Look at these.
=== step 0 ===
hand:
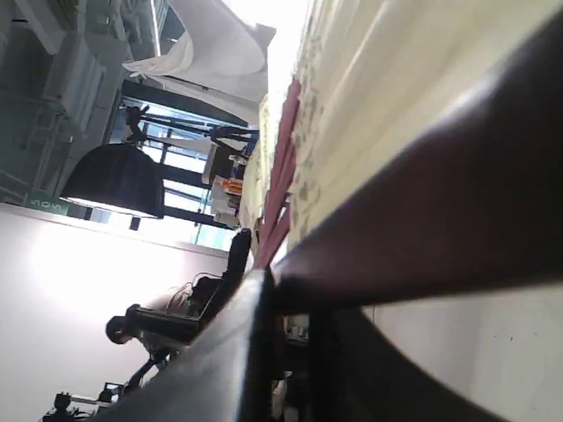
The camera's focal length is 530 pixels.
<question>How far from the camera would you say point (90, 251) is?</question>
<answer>3.82 meters</answer>
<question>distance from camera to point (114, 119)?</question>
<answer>5.36 meters</answer>
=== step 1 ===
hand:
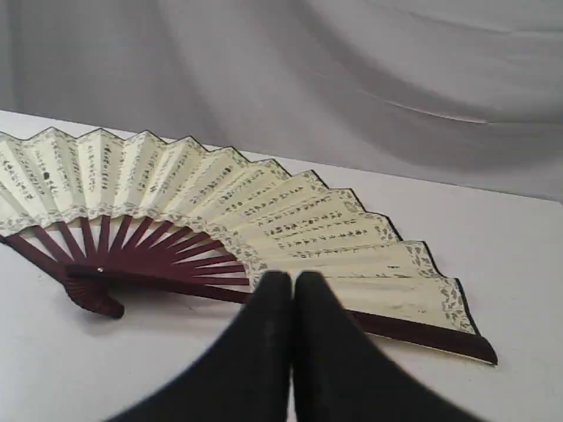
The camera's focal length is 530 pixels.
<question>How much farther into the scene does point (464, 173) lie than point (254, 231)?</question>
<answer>0.98 meters</answer>
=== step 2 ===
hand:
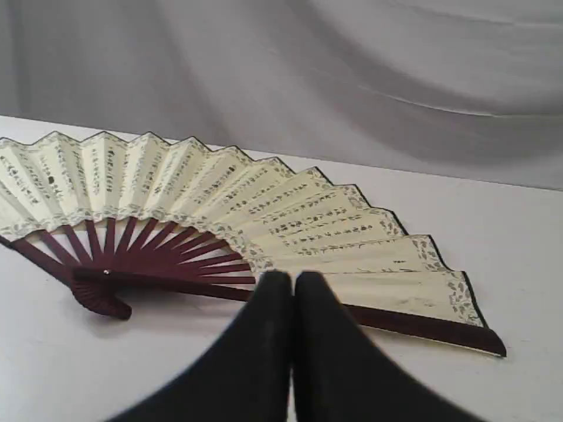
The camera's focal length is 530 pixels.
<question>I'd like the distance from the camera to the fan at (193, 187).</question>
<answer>0.57 meters</answer>
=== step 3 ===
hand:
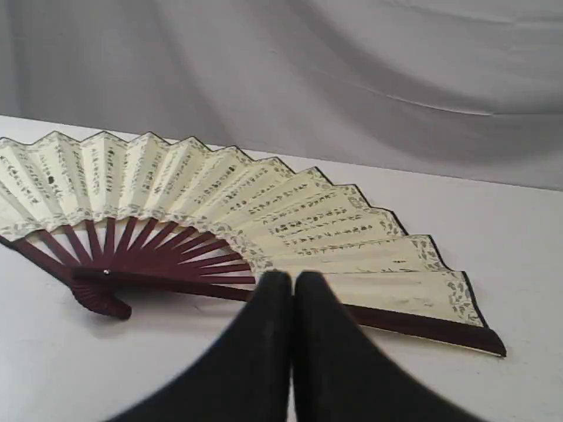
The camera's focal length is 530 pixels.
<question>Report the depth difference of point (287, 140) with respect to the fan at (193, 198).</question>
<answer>0.91 meters</answer>
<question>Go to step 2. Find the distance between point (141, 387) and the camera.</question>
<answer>0.35 meters</answer>
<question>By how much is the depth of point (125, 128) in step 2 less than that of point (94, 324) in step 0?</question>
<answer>2.26 meters</answer>
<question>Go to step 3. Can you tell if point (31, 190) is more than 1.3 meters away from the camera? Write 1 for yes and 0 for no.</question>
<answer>0</answer>
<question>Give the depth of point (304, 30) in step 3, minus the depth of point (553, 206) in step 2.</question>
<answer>0.67 meters</answer>
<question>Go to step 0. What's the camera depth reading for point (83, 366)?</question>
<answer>3.62 meters</answer>
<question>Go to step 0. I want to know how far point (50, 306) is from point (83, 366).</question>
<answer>0.46 meters</answer>
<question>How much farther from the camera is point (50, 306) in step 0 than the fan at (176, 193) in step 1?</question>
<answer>3.12 meters</answer>
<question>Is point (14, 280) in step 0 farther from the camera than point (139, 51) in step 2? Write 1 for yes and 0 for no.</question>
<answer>1</answer>
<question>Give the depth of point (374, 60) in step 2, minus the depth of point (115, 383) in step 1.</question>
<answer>0.99 meters</answer>
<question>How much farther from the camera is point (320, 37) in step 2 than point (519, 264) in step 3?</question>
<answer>0.80 meters</answer>
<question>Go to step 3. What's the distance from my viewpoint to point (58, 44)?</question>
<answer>1.33 meters</answer>
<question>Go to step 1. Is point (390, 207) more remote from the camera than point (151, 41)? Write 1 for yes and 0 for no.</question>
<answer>0</answer>
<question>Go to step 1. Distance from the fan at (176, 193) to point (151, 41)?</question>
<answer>0.90 meters</answer>
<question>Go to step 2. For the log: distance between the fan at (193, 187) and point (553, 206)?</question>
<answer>0.43 meters</answer>
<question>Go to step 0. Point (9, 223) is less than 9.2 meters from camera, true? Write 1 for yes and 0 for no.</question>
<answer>1</answer>
